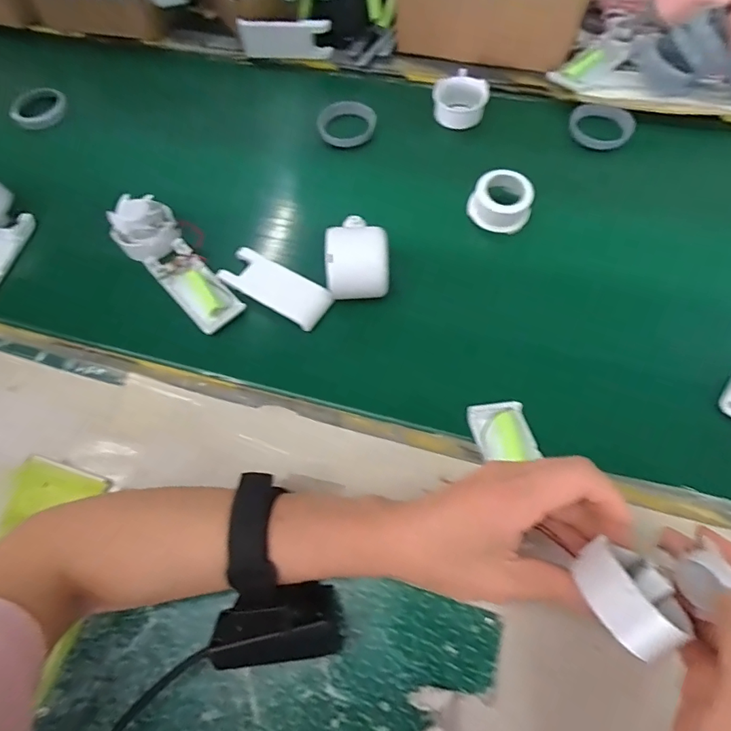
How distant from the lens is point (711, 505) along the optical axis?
0.324 m

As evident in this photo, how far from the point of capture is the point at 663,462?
0.534 m

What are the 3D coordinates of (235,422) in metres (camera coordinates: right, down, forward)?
(-0.096, 0.042, 0.359)

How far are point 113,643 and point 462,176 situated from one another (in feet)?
1.628

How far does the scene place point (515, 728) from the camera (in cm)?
28.1

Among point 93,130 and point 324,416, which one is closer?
point 324,416

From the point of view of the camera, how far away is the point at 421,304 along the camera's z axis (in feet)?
1.698

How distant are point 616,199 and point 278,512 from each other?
480 mm

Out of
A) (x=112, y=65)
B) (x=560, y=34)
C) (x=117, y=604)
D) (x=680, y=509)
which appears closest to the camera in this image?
(x=117, y=604)

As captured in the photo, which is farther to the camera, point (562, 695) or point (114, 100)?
point (114, 100)

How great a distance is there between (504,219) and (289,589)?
0.347m

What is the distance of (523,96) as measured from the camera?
0.532 m

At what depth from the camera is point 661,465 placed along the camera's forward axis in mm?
535

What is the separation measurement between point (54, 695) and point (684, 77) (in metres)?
0.723

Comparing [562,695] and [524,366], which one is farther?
[524,366]

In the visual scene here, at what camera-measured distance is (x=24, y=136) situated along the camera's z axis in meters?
0.691

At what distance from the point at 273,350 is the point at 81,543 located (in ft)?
0.714

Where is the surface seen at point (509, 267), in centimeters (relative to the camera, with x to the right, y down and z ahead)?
(16.1, -11.0, 53.9)

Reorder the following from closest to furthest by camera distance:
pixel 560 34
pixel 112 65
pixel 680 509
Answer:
1. pixel 680 509
2. pixel 560 34
3. pixel 112 65

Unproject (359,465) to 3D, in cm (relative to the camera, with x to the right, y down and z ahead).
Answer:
(-0.5, 7.1, 34.9)

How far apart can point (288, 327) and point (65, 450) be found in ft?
0.655

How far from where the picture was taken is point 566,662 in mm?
289

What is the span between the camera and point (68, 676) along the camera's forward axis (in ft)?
0.983
